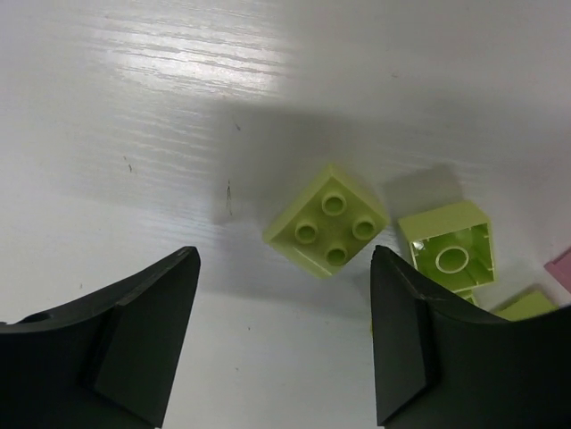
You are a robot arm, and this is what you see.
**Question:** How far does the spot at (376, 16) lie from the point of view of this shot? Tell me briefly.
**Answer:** Seen from the camera, the spot at (376, 16) lies at a depth of 12.5 cm.

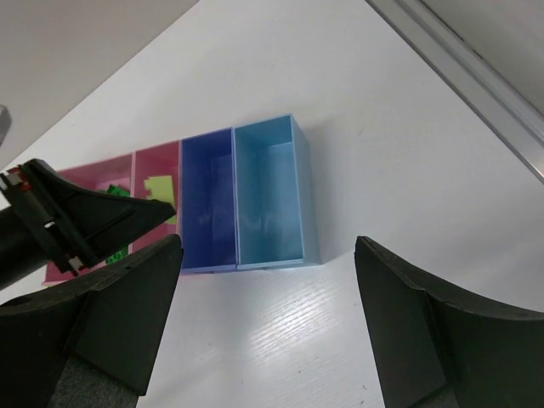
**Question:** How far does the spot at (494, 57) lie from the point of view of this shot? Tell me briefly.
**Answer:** Seen from the camera, the spot at (494, 57) lies at a depth of 39.3 cm.

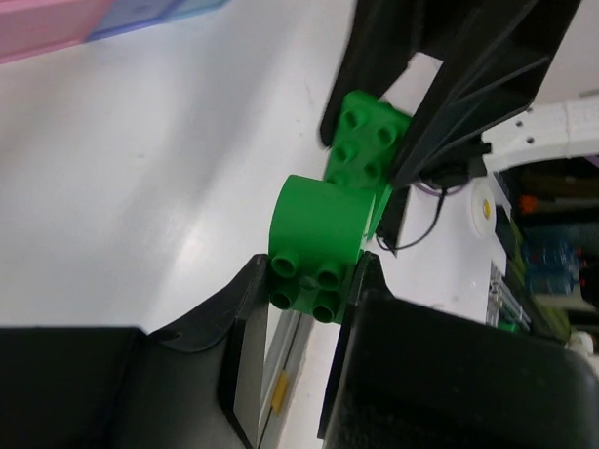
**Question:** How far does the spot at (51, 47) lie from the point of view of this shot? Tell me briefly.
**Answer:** Seen from the camera, the spot at (51, 47) lies at a depth of 25.9 cm.

